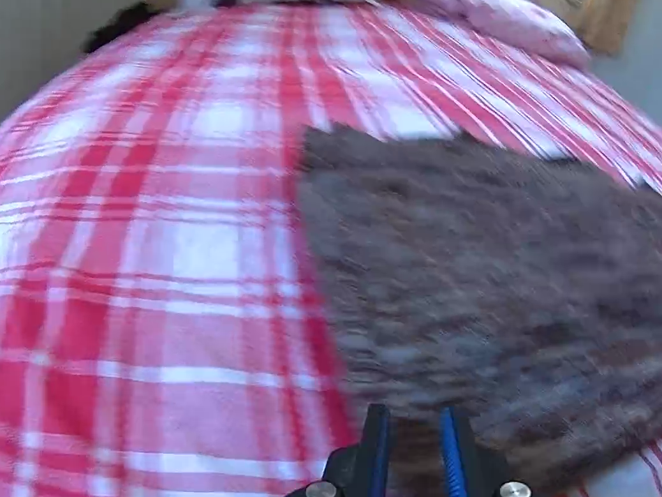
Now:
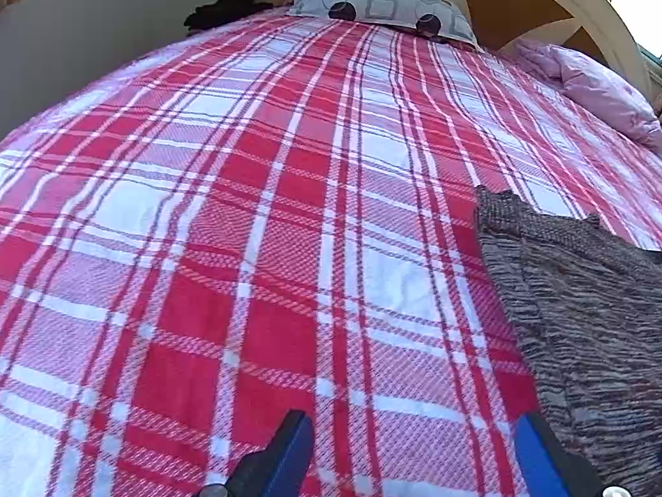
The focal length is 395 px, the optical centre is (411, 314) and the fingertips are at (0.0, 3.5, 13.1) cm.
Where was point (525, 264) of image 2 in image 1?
[341, 194]
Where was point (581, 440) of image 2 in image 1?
[392, 387]
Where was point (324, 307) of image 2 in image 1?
[124, 291]
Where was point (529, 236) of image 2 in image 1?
[357, 164]
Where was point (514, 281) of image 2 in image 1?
[320, 214]
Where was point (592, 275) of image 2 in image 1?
[448, 192]
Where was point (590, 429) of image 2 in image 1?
[411, 371]
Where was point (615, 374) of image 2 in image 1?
[461, 297]
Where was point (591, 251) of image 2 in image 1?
[453, 166]
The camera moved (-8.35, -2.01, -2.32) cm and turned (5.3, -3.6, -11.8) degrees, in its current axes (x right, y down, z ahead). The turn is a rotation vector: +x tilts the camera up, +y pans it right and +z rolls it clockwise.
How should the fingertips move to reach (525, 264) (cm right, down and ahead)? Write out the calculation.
Match in image 1: (341, 194)
Lens distortion: small
Corrected for the turn = (341, 194) rotated by (-5.3, 3.6, 11.8) degrees = (389, 225)
Shift in x = 389 − 525 = -136 px
Pixels from centre = 389 − 411 = -22 px
Depth = (focal length × move right − pixels from centre × move ahead) / shift = (395 × (-8.35) − (-22) × (-2.32)) / (-136) = (-3298.25 − 51.04) / (-136) = -3349.29 / (-136) = 24.6 cm
Right of the camera ≈ 7.3 cm
Down from the camera ≈ -3.2 cm
Offset = (right, down, depth) − fingertips = (7.3, -3.2, 24.6) − (0.0, 3.5, 13.1) = (7.3, -6.7, 11.5) cm
Would closing now pinch that exact spot? no
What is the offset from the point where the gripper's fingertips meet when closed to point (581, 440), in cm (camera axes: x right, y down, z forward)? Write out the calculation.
Match in image 1: (392, 387)
Lens distortion: too large to triangulate
Estimated depth ≈ 17.2 cm
Right of the camera ≈ 8.3 cm
Down from the camera ≈ 6.1 cm
Offset = (right, down, depth) − fingertips = (8.3, 6.1, 17.2) − (0.0, 3.5, 13.1) = (8.3, 2.6, 4.1) cm
Would closing now pinch that exact spot? no
